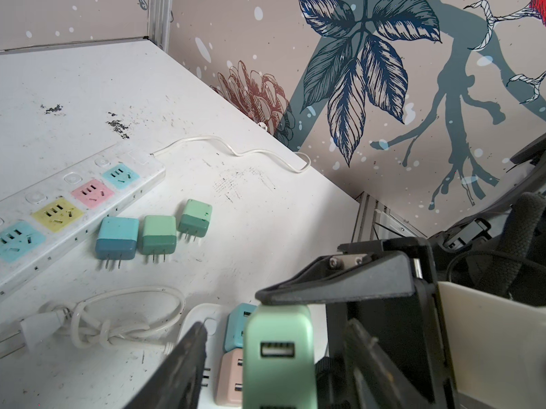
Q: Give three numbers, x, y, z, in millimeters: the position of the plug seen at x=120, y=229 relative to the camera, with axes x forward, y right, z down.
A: [292, -196, 36]
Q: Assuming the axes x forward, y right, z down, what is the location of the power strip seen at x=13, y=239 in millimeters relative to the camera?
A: [237, -270, 39]
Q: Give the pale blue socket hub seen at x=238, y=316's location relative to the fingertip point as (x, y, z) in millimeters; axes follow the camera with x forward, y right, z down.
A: [153, -38, 66]
